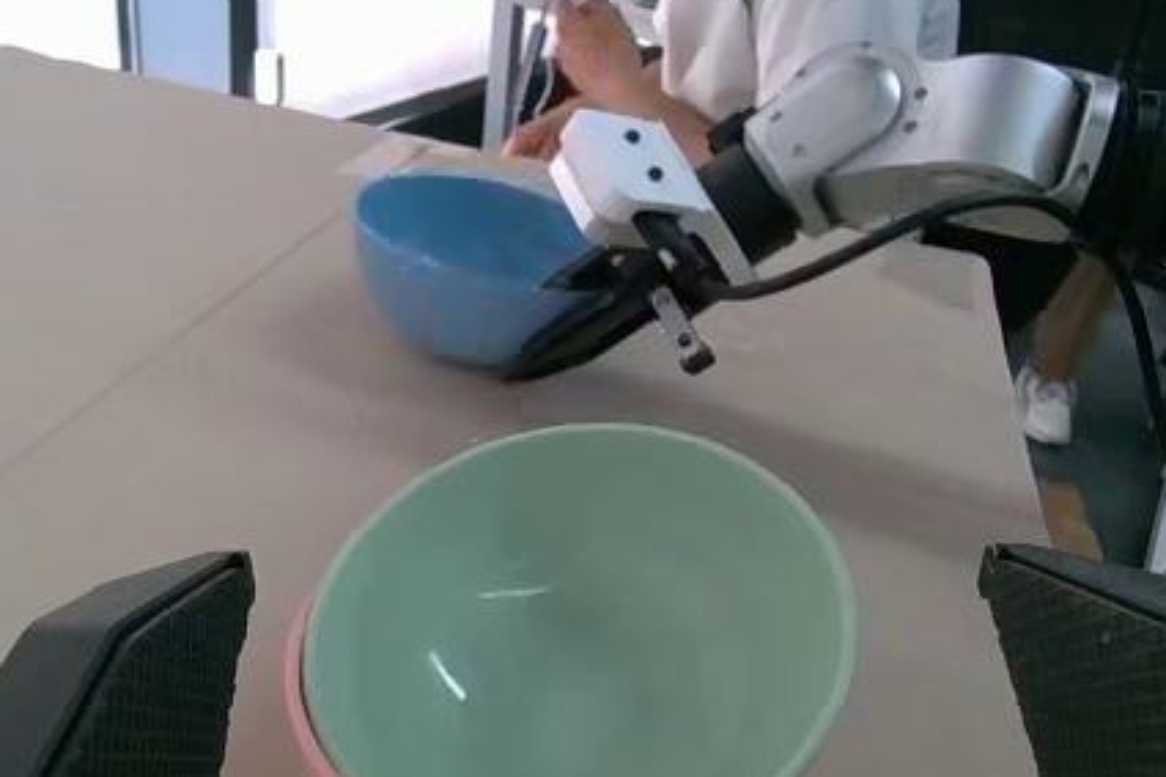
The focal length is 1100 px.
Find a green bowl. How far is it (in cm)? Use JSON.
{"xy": [580, 663], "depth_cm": 30.3}
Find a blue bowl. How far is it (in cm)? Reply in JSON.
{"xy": [481, 281], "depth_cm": 44.8}
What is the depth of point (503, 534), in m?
0.303
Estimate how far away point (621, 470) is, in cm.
29.9
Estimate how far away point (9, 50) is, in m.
0.832
